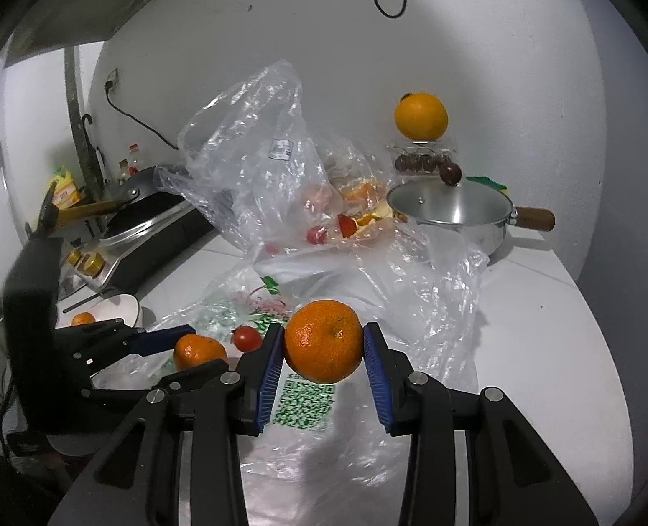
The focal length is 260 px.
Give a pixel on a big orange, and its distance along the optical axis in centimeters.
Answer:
(421, 115), 35.3 centimeters

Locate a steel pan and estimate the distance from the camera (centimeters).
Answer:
(456,214), 28.4 centimeters

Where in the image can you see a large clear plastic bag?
(414, 293)

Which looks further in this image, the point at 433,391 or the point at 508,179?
the point at 508,179

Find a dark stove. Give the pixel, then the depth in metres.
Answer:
[151,234], 0.349 metres

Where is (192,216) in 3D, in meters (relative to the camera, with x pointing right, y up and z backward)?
(-0.247, 0.089, -0.436)

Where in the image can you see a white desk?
[547, 348]

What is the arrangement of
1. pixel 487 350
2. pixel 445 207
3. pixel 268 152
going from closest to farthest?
pixel 487 350, pixel 445 207, pixel 268 152

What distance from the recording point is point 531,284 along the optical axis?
0.22m

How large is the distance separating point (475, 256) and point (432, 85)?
1.574ft

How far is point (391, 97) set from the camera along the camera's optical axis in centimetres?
45.6

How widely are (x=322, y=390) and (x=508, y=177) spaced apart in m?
0.59

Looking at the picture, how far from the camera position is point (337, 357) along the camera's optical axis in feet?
0.35

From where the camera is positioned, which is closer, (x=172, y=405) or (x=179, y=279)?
(x=172, y=405)

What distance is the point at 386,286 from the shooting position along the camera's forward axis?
17.8cm

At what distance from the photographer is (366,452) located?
0.13 m

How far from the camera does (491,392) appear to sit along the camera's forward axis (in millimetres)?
63

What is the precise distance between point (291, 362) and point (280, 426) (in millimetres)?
94

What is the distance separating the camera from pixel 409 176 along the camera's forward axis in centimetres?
41.3

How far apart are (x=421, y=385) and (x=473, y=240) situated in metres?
0.22

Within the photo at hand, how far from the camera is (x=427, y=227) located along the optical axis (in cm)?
18.0

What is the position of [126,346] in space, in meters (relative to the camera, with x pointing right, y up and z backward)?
(-0.151, -0.064, -0.146)
